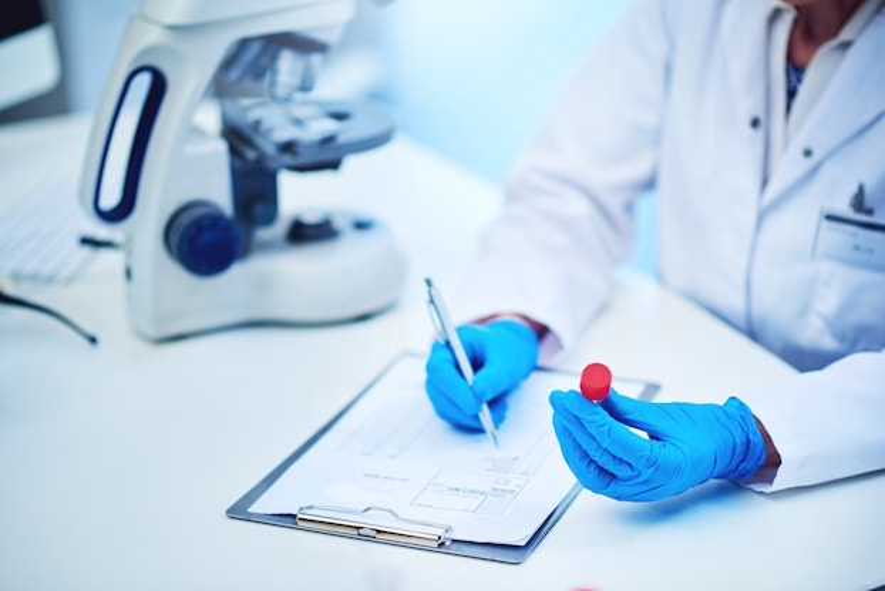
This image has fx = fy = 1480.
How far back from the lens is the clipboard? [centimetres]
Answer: 104.9 cm
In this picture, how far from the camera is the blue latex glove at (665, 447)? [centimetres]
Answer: 104.2 cm
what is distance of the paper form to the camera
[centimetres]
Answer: 112.7 cm
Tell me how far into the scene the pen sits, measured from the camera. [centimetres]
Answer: 117.3 cm
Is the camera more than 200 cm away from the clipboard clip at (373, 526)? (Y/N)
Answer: N
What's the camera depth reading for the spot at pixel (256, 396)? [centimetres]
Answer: 124.4 cm
